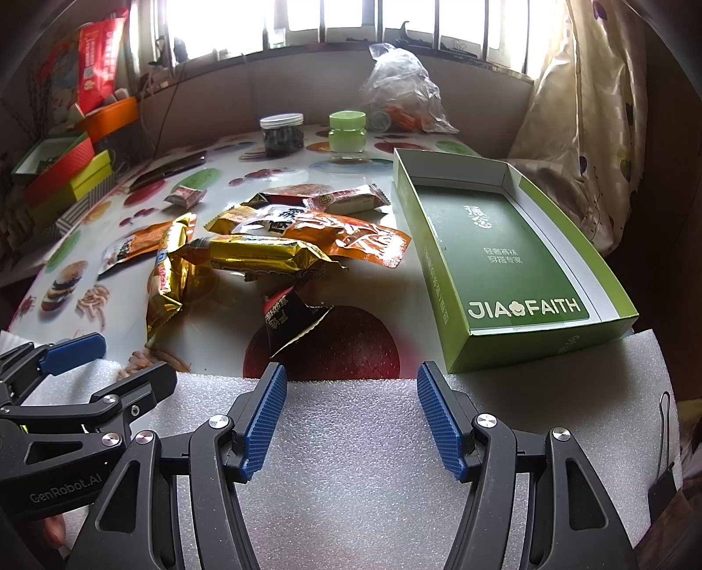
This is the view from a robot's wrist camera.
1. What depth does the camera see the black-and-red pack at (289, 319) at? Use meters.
It's 0.127 m away.
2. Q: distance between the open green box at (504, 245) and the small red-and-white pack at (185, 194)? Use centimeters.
Close to 33.6 cm.
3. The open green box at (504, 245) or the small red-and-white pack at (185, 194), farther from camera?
The more distant is the small red-and-white pack.
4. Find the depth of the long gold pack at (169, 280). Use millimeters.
Around 153 mm.
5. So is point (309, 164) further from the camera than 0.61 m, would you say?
no
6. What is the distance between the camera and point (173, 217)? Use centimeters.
About 25.3 cm.
